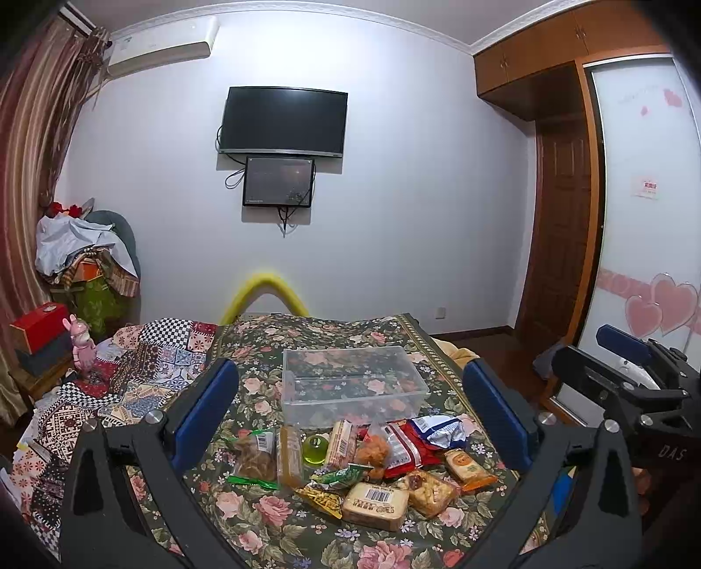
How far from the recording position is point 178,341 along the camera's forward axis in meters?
0.879

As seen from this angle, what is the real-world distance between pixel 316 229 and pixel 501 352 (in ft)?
5.703

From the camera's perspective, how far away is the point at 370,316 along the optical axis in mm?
1855

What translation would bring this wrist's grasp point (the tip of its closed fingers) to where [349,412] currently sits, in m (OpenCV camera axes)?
(-0.002, 0.185, 0.286)

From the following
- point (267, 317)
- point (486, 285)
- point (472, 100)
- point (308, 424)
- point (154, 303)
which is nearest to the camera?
point (308, 424)

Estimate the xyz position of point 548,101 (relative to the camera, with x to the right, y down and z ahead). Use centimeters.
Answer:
(149.5, -137.6, 126.2)

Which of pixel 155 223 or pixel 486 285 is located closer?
pixel 155 223

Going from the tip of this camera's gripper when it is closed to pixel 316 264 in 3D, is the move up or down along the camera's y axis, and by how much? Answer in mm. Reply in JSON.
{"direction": "up", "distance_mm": 150}

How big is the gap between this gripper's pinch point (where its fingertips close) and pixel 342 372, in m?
0.476

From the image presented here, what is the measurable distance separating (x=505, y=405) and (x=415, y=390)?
439 millimetres

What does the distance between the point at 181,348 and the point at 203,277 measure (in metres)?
0.734

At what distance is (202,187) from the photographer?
135.8 centimetres

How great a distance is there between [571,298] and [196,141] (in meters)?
2.807

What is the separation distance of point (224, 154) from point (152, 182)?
0.507 meters

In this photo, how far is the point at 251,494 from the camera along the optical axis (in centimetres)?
27.0

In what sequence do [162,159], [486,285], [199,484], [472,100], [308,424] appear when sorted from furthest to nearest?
[486,285] > [472,100] > [162,159] > [308,424] > [199,484]

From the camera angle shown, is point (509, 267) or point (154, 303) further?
point (509, 267)

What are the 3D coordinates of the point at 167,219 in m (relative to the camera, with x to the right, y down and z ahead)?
(-1.130, -0.386, 1.341)

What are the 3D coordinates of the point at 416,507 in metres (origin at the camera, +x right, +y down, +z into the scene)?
(0.084, 0.288, 0.247)

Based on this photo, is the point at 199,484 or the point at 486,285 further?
the point at 486,285

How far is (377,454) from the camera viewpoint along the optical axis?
0.311m

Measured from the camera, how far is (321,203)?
1570 millimetres

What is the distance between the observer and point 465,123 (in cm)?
164.3

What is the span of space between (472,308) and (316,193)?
5.077 feet

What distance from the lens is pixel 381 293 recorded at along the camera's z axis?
6.009 feet

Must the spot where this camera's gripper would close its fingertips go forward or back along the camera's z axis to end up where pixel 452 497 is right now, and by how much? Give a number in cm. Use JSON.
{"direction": "forward", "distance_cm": 11.8}

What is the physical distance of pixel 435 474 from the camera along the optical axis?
31.9 centimetres
